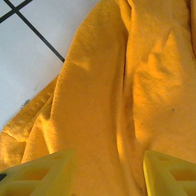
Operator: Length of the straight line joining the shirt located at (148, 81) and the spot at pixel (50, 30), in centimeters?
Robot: 12.7 centimeters.
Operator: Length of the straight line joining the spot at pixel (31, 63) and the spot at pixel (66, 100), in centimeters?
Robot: 5.4 centimeters.
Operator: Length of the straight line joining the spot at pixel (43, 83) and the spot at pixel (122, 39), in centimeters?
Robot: 10.6 centimeters.
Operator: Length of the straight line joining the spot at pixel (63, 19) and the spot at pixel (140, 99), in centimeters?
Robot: 12.9 centimeters.
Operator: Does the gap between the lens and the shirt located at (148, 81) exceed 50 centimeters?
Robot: No.
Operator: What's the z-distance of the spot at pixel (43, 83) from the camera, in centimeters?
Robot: 17.7 centimeters.
